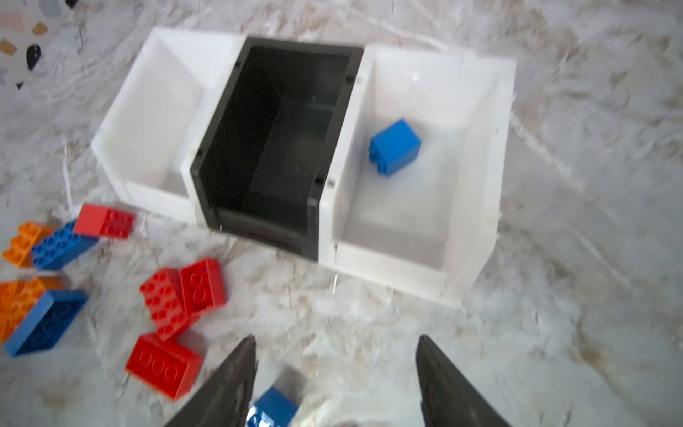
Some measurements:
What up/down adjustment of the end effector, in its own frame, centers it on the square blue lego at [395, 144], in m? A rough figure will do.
It's 0.04 m up in the gripper's frame.
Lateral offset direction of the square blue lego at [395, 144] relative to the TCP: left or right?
For the square blue lego at [395, 144], it's right.
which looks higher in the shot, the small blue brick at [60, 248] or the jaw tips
In the shot, the small blue brick at [60, 248] appears higher than the jaw tips.
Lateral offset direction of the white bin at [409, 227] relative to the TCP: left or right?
For the white bin at [409, 227], it's right.
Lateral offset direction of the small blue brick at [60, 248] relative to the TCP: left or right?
For the small blue brick at [60, 248], it's left.
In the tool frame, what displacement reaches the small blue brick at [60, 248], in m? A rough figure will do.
You'd move 0.32 m left, 0.08 m down and 0.18 m forward.
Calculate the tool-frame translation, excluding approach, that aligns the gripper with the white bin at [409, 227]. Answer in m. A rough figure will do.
Aligning the claw with the white bin at [409, 227] in the end effector's frame takes 0.08 m right and 0.03 m down.
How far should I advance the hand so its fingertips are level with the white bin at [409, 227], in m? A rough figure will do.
0.14 m more.
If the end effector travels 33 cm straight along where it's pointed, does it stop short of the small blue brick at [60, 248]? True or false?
False.
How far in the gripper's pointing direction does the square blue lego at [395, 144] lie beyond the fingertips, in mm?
Approx. 169 mm.
